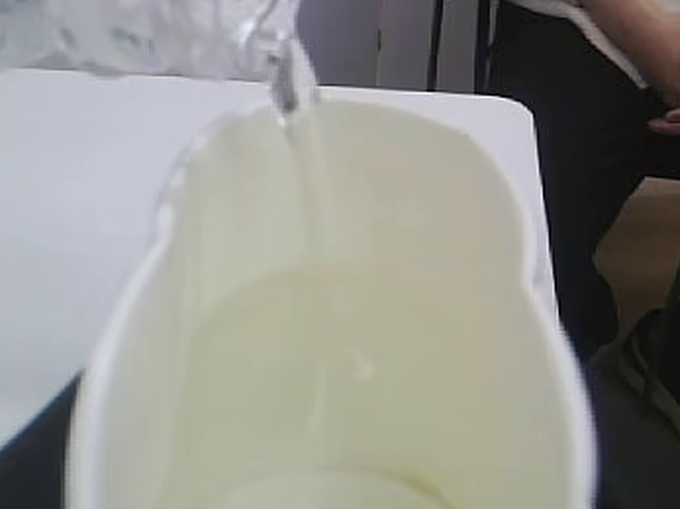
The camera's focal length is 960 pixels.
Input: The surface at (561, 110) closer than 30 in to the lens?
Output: nope
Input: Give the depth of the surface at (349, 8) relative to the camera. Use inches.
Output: 67.4
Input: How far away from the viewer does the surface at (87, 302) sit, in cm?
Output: 48.4
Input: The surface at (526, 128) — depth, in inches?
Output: 25.2
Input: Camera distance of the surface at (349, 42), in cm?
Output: 175.9
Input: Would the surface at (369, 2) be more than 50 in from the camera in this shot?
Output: yep
